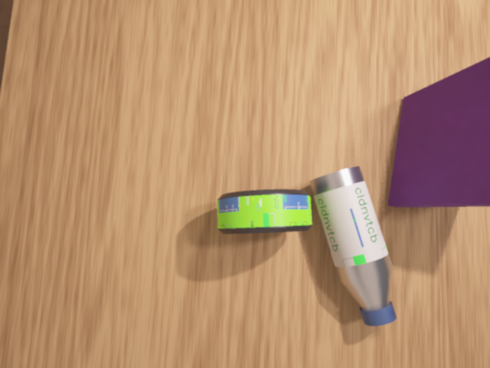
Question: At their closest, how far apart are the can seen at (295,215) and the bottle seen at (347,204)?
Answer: Roughly 1.0 cm.

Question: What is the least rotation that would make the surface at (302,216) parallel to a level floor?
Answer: Roughly 46°.

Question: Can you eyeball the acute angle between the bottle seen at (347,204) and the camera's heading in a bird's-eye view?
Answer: Roughly 16°.

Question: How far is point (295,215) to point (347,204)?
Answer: Roughly 6.0 cm.

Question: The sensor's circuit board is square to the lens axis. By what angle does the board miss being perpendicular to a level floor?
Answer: Roughly 83°.

